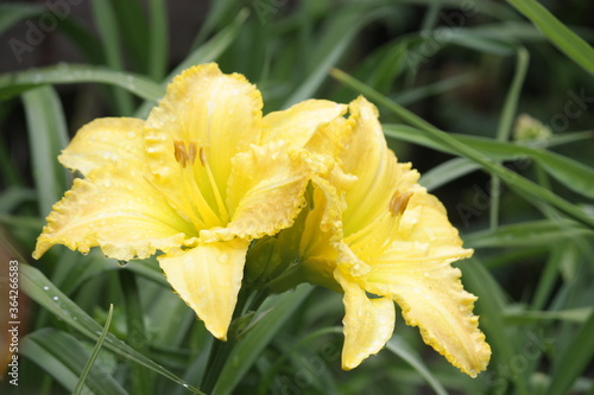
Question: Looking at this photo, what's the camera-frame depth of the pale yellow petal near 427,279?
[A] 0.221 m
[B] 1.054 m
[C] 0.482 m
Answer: C

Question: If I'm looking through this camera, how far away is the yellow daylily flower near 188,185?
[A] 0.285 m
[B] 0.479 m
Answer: B

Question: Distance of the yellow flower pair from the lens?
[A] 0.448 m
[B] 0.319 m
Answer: A

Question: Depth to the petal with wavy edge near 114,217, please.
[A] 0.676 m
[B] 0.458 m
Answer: B

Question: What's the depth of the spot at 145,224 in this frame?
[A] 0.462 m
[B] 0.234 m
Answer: A

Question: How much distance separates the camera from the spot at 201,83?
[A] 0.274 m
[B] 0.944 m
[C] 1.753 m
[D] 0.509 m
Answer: D

